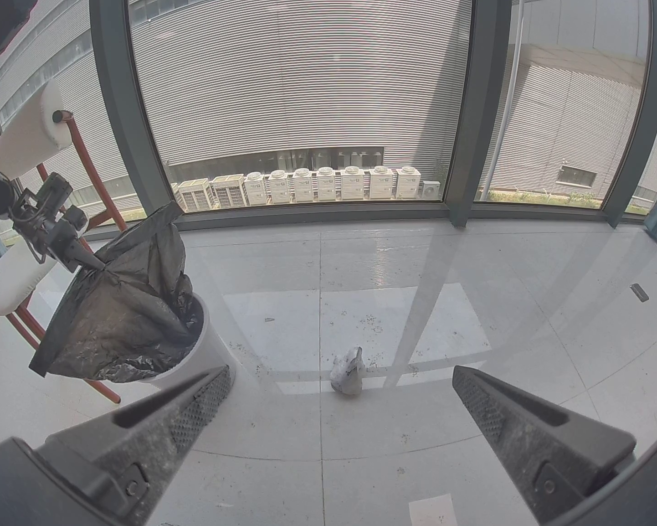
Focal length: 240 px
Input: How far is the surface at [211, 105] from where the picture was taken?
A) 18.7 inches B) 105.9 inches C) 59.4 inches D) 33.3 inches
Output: D
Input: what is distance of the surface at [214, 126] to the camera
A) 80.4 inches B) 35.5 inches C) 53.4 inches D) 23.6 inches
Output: B
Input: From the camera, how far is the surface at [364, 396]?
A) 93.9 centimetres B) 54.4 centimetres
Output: B
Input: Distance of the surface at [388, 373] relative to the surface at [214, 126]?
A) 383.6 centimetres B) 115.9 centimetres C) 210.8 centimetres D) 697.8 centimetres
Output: B
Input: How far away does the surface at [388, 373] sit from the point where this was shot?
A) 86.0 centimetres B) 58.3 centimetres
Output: B
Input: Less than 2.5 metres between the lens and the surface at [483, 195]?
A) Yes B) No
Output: A
